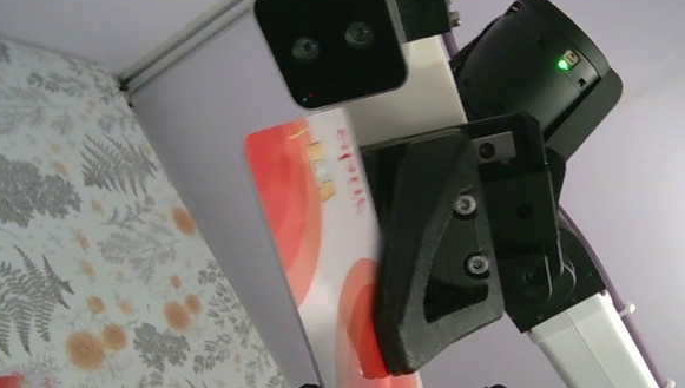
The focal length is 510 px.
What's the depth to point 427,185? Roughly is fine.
Roughly 15 cm from the viewpoint.
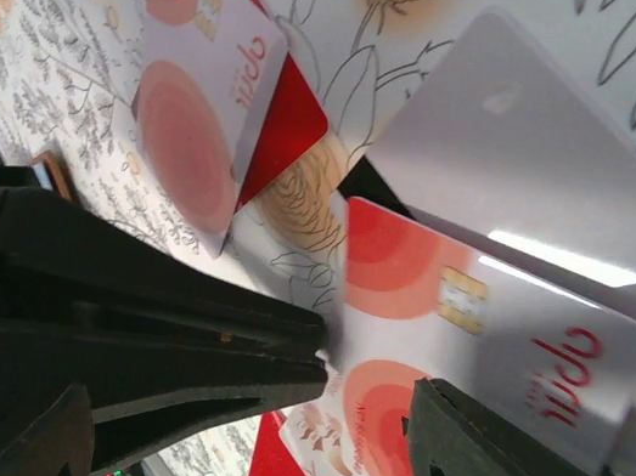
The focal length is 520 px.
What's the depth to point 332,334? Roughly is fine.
Roughly 13 cm from the viewpoint.
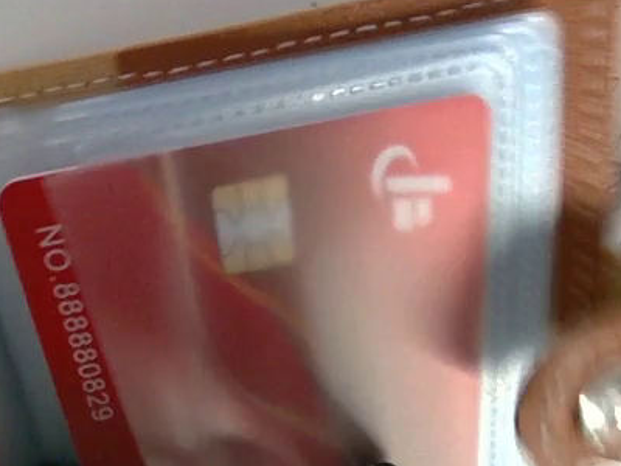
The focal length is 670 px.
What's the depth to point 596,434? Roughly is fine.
Roughly 11 cm from the viewpoint.
